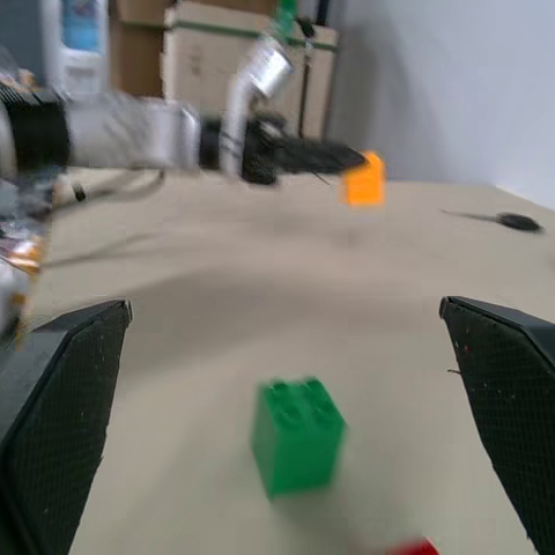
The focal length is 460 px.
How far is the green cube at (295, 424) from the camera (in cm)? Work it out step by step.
Real size ≈ 4.8 cm
Edge pixels: (287, 382), (309, 489)
Size in the image = sqrt((309 - 287)^2 + (489 - 382)^2) = 109 px
Distance = focal length * real size / size in the image = 460 * 4.8 / 109 = 20.3 cm
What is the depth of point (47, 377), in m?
0.07
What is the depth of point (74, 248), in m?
0.41
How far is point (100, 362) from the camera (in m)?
0.08
